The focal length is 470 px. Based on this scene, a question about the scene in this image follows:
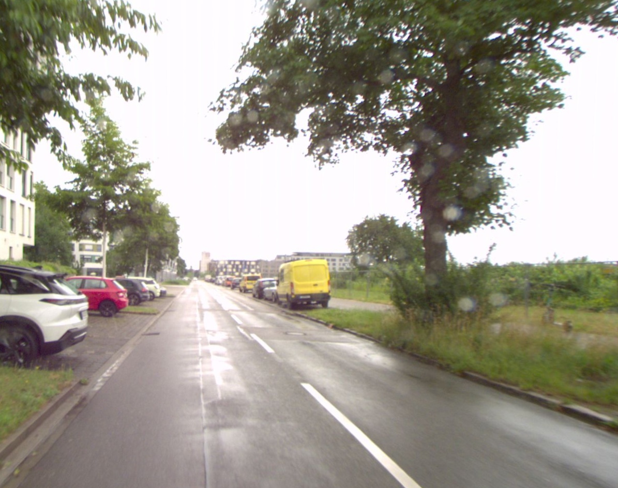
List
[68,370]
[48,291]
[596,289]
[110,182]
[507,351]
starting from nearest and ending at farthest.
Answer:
1. [48,291]
2. [68,370]
3. [507,351]
4. [110,182]
5. [596,289]

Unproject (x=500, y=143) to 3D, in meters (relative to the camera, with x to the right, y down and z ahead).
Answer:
(4.45, -2.41, 13.49)

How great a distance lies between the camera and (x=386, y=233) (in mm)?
71484

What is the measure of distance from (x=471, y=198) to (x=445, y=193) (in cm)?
61

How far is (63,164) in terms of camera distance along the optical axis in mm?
6376

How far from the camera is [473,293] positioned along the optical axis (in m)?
11.7

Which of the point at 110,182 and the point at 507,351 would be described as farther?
the point at 110,182

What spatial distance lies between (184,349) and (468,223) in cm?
715

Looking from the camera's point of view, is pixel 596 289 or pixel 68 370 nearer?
pixel 68 370

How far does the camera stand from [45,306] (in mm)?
6497

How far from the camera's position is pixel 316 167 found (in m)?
14.4

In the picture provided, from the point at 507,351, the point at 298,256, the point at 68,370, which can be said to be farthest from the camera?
the point at 298,256

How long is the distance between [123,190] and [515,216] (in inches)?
576

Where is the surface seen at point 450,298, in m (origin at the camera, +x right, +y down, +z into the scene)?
(2.91, 1.23, 11.39)

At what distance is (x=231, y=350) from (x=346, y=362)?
7.52 feet

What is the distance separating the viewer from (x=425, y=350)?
32.9 feet

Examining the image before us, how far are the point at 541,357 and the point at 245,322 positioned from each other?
8518mm

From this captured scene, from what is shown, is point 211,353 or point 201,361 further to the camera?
point 211,353

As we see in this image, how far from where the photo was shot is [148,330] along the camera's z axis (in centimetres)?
1416

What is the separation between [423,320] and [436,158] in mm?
4000

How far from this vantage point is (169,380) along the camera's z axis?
7.18 meters

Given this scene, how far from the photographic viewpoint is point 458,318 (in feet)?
37.6

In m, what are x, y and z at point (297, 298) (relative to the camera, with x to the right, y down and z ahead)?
(-0.79, 2.73, 23.77)
